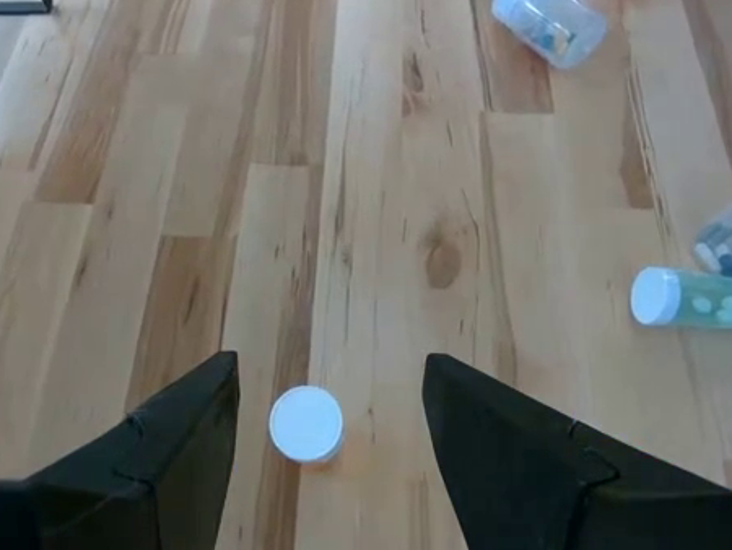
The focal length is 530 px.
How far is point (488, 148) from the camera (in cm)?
29.8
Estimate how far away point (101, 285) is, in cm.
28.3
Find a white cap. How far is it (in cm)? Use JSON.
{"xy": [306, 422], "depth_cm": 18.5}
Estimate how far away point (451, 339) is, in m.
0.256
